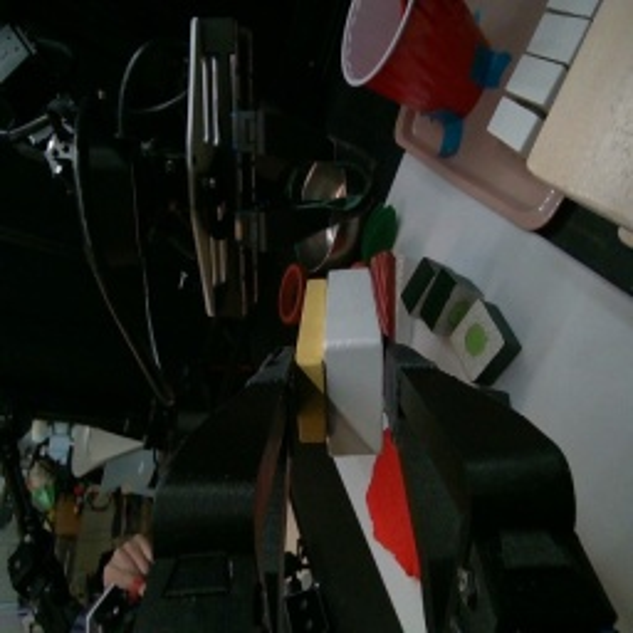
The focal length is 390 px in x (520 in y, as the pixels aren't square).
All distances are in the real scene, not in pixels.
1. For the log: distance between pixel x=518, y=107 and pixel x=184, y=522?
11.7 in
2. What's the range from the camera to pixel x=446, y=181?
14.7 in
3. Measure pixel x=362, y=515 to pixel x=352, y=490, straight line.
1.0 in
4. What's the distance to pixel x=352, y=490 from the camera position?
16.9 in
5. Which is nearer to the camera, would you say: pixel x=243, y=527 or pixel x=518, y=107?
pixel x=243, y=527
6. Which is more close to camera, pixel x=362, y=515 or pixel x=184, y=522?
pixel x=184, y=522
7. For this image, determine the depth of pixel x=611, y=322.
9.4 in
